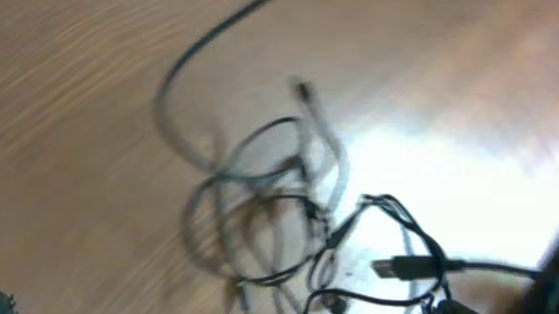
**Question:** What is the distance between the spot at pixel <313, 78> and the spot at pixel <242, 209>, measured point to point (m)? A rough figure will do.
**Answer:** 0.15 metres

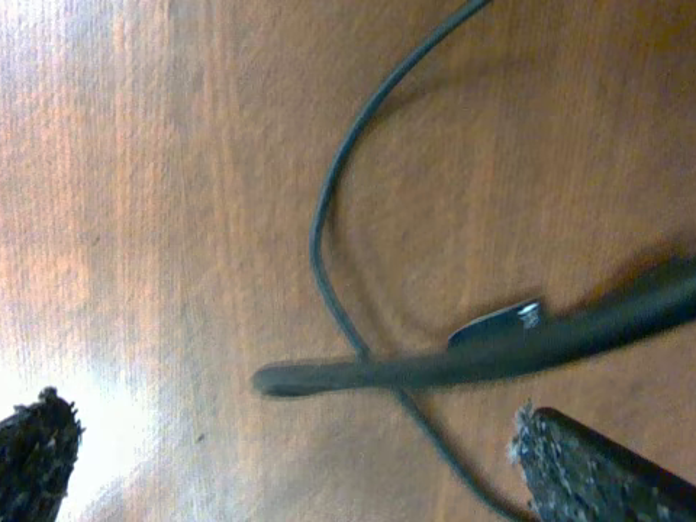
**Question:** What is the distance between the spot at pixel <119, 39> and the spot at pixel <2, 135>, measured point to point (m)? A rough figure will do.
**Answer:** 0.05 metres

